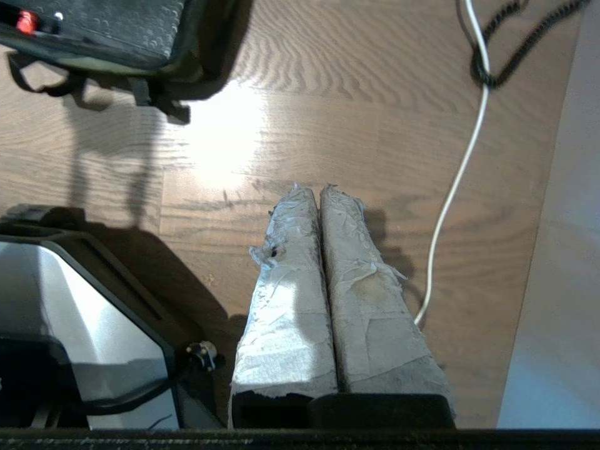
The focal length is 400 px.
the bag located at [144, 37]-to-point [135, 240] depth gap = 7.2 inches
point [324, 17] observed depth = 24.2 inches
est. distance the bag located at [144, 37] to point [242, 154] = 8.8 inches
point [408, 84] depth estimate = 24.8 inches
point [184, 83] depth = 24.1 inches
